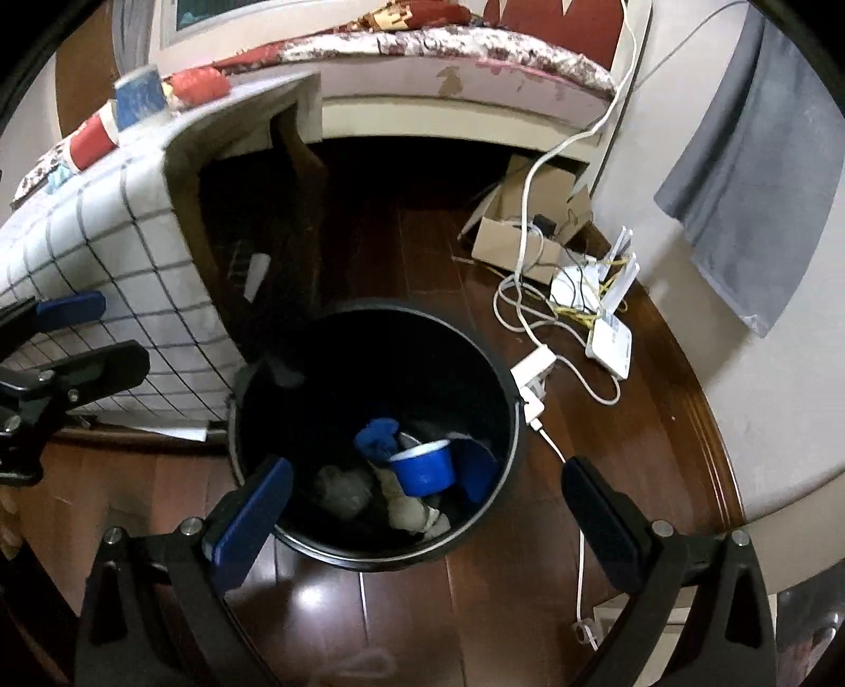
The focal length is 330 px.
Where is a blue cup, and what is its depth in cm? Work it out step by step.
Pixel: (423, 468)
Opposite edges: (396, 476), (451, 463)
Apparent size = √((451 - 396)² + (476 - 463)²) = 57 px
True size ≈ 6.9 cm
Depth = focal length · true size / apparent size = 330 · 6.9 / 57 = 39.9 cm
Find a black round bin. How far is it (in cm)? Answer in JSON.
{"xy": [371, 359], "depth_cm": 35.7}
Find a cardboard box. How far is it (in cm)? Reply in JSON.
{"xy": [497, 242], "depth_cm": 67.3}
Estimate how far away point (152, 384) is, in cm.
24.0
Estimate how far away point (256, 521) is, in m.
0.076
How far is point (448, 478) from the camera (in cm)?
37.8
